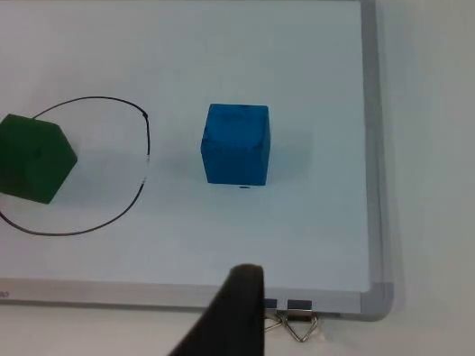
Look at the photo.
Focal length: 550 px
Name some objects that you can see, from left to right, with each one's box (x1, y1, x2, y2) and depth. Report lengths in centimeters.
green block: [0, 114, 78, 204], 44.4 cm
blue cube: [201, 104, 270, 186], 43.8 cm

